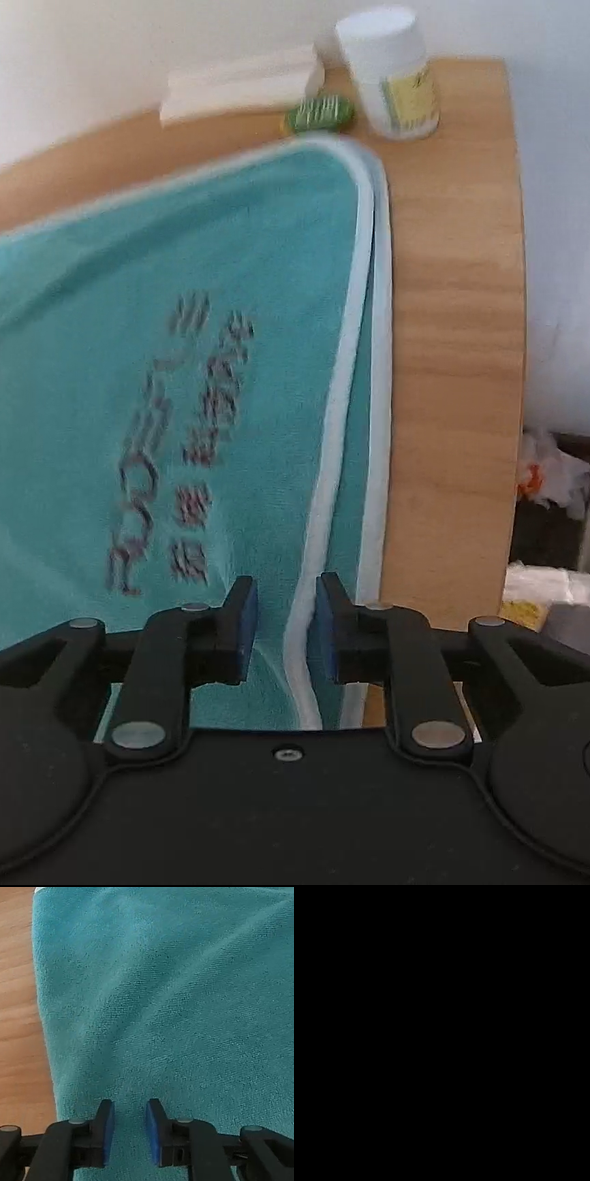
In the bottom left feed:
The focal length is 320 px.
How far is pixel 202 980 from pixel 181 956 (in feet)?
0.08

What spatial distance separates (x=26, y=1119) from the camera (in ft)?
0.61

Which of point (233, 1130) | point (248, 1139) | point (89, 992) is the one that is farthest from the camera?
point (89, 992)

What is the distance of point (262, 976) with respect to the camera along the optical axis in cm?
20.1

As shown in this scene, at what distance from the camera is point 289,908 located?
215 mm

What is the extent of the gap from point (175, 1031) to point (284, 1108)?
7.8 cm

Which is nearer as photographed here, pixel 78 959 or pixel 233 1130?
pixel 233 1130

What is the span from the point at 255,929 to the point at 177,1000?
0.08 meters

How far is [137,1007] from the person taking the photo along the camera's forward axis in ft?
0.64

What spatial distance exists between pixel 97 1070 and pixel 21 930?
0.14m

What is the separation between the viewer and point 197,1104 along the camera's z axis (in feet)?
0.55

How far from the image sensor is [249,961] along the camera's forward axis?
0.668ft

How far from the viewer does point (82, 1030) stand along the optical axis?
194 millimetres

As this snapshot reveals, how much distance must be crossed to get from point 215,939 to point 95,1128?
0.16 metres

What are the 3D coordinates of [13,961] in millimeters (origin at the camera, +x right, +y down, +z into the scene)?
(-102, -56, 229)

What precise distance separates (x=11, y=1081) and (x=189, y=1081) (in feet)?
0.38

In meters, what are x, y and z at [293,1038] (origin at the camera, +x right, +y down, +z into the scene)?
(0.091, 0.003, 0.184)

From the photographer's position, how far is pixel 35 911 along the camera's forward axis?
23.2cm

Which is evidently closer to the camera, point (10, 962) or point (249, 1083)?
point (249, 1083)

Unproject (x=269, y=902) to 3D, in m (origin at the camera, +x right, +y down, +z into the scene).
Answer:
(0.096, -0.101, 0.222)

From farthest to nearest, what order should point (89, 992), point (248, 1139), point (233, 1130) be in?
point (89, 992) > point (233, 1130) > point (248, 1139)

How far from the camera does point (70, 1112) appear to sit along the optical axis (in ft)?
0.56
